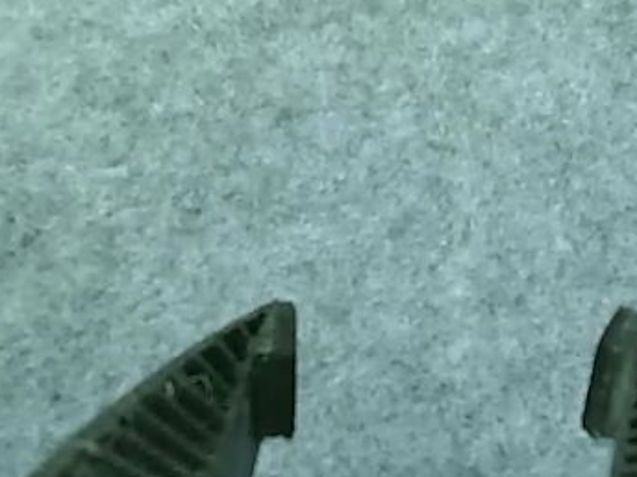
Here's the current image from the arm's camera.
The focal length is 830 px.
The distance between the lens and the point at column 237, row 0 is 6.4 in.
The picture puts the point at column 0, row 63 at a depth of 6.1 in.
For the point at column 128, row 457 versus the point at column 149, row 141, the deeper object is the point at column 149, row 141.
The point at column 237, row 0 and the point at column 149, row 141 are 1.3 in apart.
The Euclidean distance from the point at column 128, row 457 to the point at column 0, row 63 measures 3.6 in.
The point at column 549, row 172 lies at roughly 6.5 in from the camera.
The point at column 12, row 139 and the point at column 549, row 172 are 4.1 in apart.
